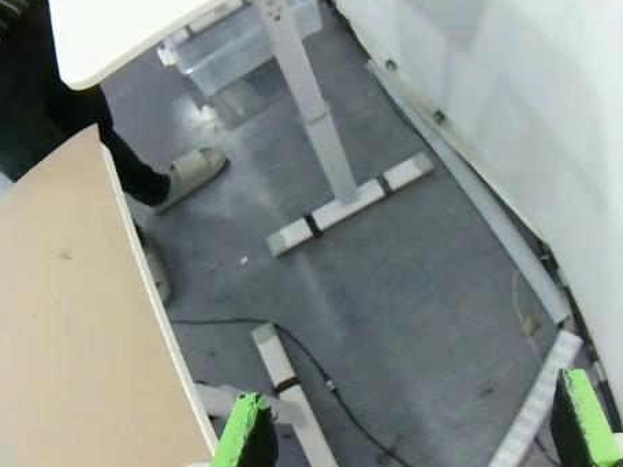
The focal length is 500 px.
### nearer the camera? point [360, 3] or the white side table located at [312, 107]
The white side table located at [312, 107].

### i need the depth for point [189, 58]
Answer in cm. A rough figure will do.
~145 cm.

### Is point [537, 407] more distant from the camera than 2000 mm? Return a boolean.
False

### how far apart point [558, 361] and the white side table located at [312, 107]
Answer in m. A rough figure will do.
~0.81 m.

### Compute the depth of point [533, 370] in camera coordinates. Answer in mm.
~1089 mm.

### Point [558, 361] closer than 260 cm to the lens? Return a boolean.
True

